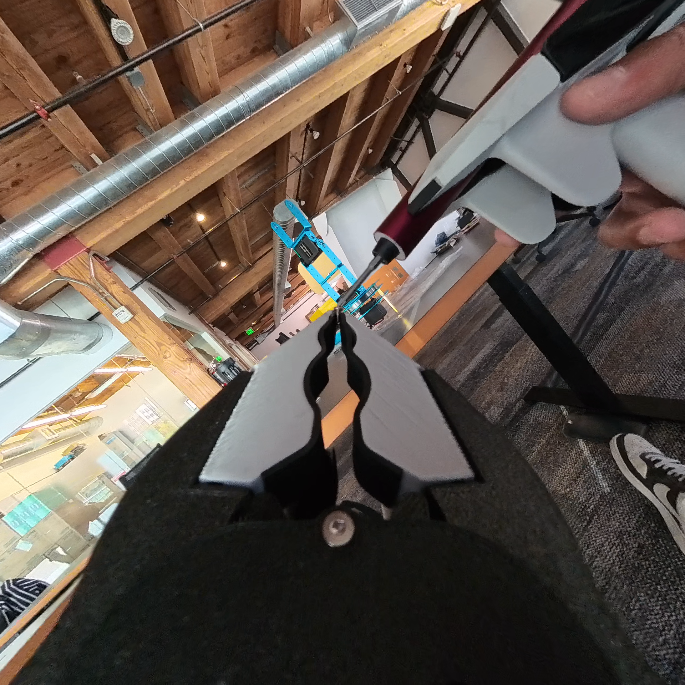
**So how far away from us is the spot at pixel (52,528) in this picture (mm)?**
3725 mm

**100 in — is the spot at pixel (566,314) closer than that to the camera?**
Yes

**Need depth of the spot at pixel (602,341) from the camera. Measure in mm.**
1189 mm

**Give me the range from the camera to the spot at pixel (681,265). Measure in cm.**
120.9 cm

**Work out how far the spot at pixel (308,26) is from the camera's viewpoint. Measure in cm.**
300.9 cm

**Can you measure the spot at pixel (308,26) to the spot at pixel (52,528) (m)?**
6.688 m

